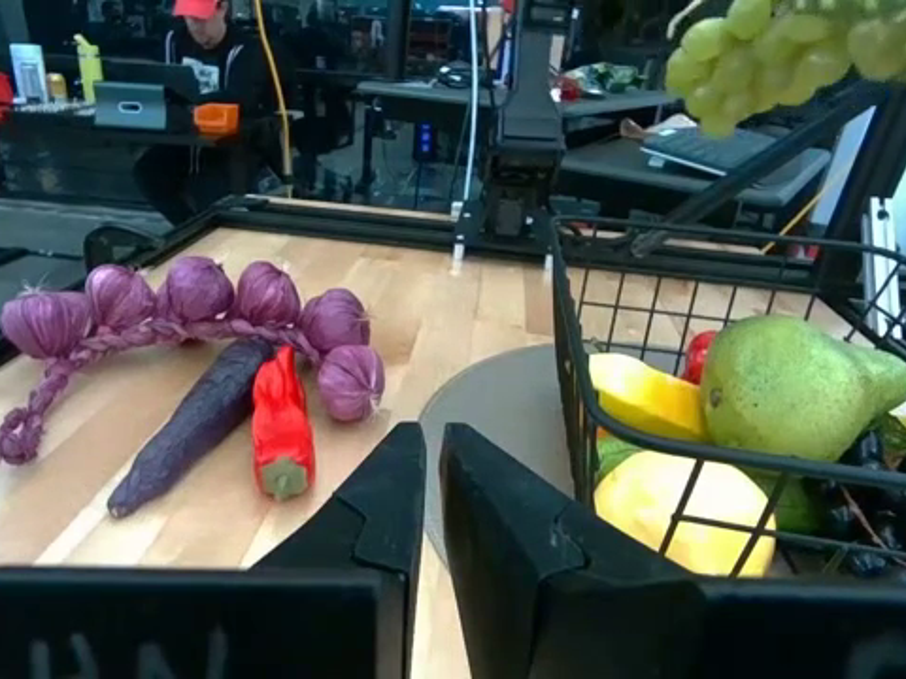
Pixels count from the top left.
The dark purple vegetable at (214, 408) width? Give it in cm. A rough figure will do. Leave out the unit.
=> 3
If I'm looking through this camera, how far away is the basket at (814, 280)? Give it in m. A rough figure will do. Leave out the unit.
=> 0.70
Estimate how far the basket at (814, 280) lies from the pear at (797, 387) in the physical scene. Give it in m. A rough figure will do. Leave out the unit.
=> 0.53
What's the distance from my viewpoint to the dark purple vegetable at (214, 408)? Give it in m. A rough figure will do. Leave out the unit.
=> 0.40
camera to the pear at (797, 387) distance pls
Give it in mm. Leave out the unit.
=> 283
